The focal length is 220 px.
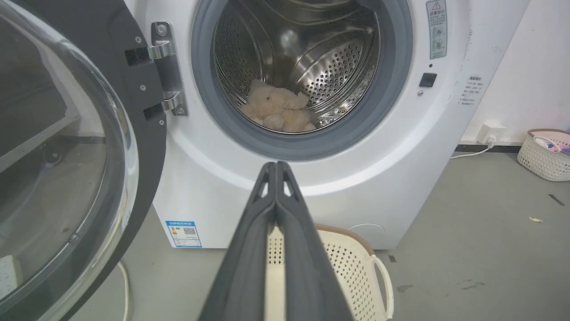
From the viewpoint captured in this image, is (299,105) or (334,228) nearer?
(334,228)

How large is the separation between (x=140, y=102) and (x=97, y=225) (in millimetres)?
157

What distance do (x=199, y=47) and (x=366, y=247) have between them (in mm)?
490

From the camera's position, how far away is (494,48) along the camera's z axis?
0.30 m

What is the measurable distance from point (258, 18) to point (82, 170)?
566 mm

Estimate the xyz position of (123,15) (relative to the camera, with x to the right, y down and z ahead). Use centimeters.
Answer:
(-17.9, -15.8, 23.7)

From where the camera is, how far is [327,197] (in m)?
0.47

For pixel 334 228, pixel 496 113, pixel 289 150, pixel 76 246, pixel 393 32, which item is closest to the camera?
pixel 76 246

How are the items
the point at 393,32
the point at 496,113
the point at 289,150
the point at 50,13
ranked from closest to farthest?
the point at 50,13, the point at 393,32, the point at 289,150, the point at 496,113

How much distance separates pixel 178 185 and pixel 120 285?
12.79 inches

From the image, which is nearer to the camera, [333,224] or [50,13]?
[50,13]

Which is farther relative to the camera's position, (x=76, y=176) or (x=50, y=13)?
(x=76, y=176)

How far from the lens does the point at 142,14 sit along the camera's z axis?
0.29 m

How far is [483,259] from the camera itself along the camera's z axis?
0.60 m

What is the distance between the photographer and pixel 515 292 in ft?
1.72

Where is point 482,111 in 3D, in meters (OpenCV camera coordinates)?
(0.903, -0.197, 0.943)

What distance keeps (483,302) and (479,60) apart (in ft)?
1.92

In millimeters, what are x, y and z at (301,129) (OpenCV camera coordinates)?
(53, -68, 598)

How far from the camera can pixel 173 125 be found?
38.6 cm

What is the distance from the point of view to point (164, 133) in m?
0.34

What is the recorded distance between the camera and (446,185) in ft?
2.82

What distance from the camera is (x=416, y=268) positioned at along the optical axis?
583 mm

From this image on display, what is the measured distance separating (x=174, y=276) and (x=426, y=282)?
2.137 feet
